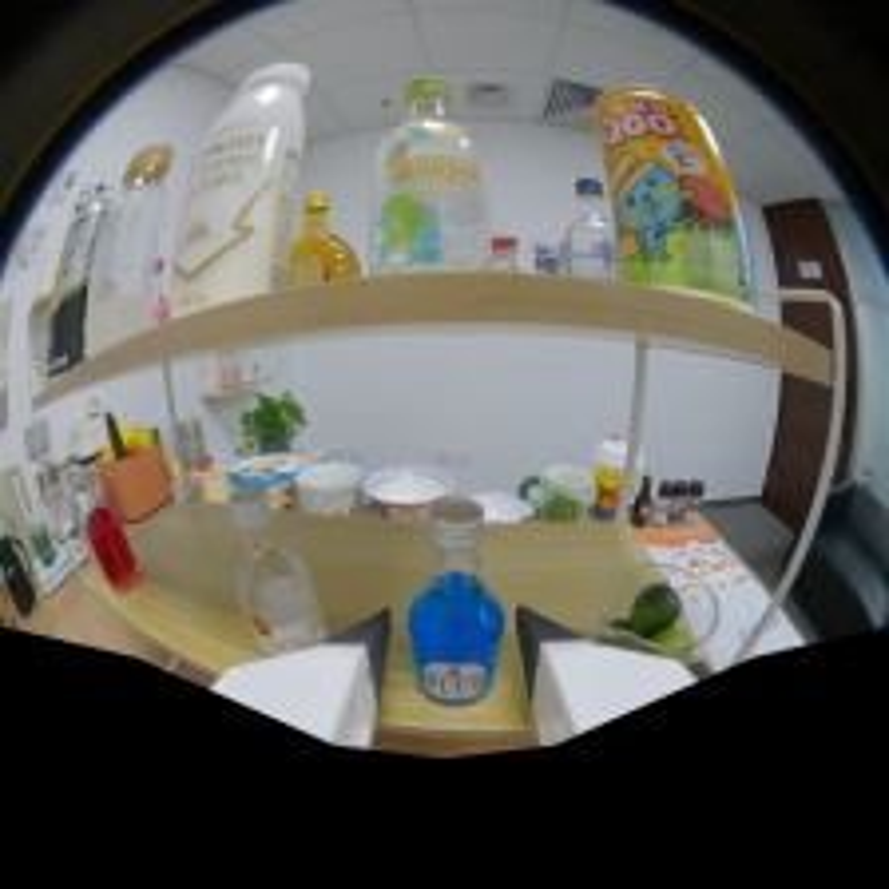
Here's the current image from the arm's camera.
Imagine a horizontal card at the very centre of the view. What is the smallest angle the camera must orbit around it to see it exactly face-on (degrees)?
72°
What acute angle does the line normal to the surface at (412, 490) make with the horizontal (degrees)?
88°
